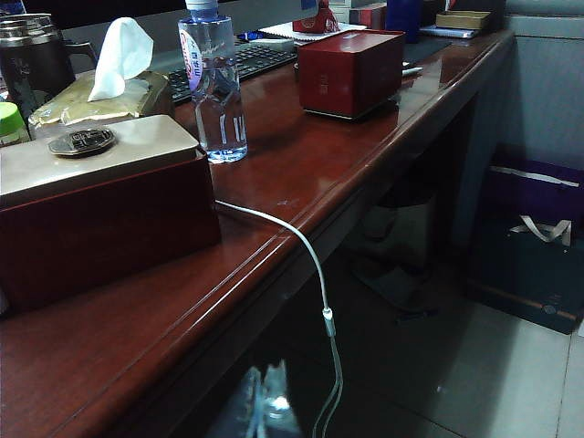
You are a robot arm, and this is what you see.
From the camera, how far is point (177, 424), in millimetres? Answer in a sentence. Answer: In this image, the depth of point (177, 424) is roughly 283mm.
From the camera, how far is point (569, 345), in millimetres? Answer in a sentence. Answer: In this image, the depth of point (569, 345) is roughly 1053mm.
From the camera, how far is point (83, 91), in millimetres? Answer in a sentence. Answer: In this image, the depth of point (83, 91) is roughly 435mm.
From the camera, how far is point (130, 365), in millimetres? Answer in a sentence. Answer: In this image, the depth of point (130, 365) is roughly 261mm.
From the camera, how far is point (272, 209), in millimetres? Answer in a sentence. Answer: In this image, the depth of point (272, 209) is roughly 412mm.
